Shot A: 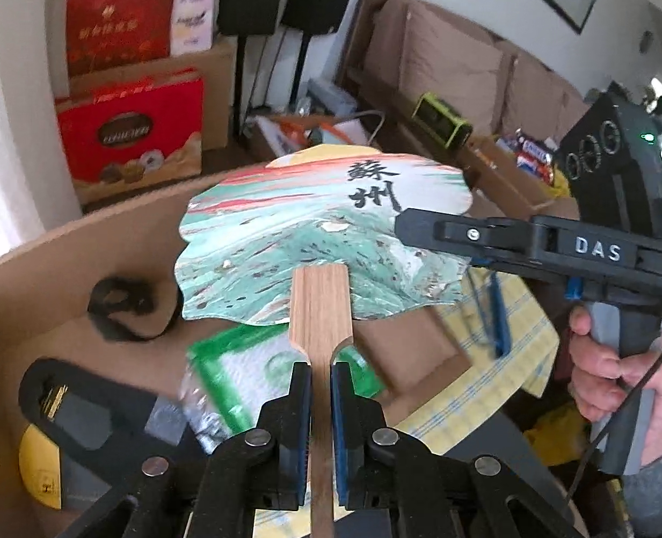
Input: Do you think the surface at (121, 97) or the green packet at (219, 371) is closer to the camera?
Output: the green packet at (219, 371)
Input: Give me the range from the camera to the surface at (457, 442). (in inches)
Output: 11.1 inches
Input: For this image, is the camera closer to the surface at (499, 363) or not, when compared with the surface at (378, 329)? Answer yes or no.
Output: no
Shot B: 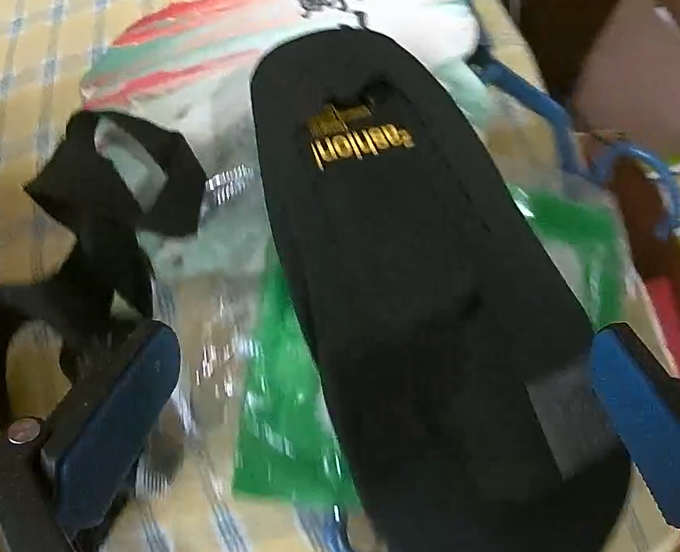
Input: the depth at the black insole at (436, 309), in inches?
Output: 5.7 inches
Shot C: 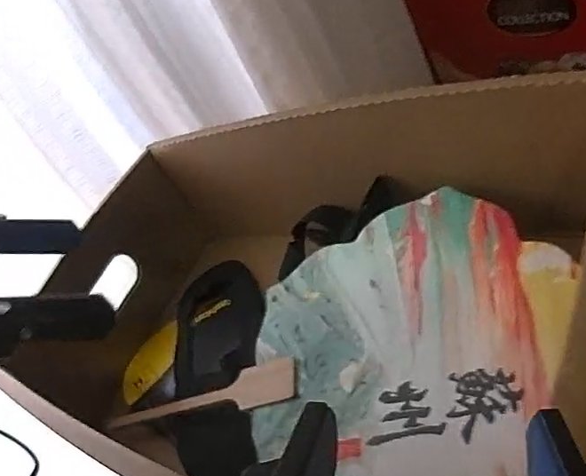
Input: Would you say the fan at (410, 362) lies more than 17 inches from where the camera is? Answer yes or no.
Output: no
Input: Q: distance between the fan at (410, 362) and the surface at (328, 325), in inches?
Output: 2.3 inches
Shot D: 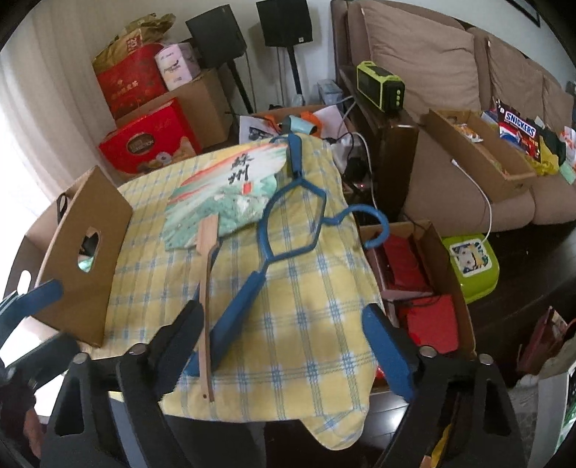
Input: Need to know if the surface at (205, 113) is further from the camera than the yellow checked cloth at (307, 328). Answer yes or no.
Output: yes
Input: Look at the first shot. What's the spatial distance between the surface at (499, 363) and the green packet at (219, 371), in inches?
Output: 12.5 inches
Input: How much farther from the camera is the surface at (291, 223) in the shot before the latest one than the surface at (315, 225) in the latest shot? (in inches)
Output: 7.6 inches
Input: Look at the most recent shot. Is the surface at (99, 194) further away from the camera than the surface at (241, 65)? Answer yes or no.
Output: no
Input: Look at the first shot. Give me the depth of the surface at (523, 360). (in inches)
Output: 14.5 inches
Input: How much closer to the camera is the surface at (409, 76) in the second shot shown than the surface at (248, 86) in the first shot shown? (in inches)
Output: 34.0 inches
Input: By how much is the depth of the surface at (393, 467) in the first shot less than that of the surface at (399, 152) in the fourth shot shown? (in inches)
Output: 13.5 inches
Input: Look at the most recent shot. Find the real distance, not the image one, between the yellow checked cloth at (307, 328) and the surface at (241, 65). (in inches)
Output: 43.0 inches
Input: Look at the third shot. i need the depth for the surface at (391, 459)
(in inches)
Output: 9.4 inches
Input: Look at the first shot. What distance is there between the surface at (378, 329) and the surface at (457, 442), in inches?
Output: 5.7 inches
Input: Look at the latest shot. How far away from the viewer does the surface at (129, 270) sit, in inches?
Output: 10.0 inches
